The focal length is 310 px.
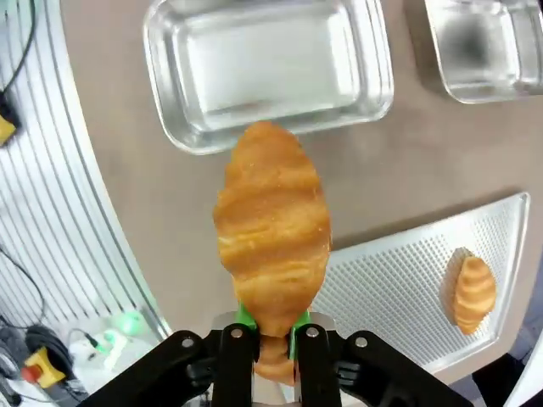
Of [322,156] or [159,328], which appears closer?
[322,156]

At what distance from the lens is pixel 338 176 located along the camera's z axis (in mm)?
304

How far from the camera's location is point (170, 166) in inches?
11.20

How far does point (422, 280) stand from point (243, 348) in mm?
340

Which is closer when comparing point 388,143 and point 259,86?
point 259,86

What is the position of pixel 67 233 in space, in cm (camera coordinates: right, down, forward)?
(-34.9, 4.2, 44.3)

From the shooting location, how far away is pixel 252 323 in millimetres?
111

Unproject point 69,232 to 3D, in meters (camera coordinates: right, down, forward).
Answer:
(-0.343, 0.041, 0.443)

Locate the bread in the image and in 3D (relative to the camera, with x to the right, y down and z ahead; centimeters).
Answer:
(274, 225), at (0.1, 0.6, 10.8)

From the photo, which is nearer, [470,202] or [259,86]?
[259,86]

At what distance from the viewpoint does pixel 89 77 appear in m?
0.243

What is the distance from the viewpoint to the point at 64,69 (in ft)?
1.147

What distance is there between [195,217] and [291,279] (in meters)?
0.215

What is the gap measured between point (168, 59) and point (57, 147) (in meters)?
0.297

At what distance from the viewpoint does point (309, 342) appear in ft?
0.326

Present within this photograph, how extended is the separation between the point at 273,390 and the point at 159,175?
13.87 inches

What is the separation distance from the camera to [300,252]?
0.353ft

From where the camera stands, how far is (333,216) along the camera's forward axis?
12.57 inches
